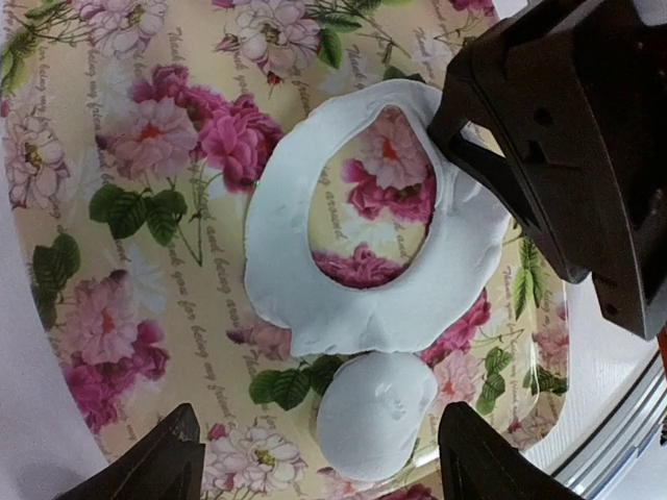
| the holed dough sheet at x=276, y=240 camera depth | 12.4 cm |
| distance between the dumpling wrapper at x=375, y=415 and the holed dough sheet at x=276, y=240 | 8.0 cm |
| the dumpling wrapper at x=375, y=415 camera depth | 13.1 cm |
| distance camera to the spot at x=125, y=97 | 11.0 cm |
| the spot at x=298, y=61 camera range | 12.5 cm |
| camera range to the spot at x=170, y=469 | 7.1 cm |
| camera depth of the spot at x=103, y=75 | 10.8 cm |
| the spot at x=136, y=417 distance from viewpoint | 11.5 cm |
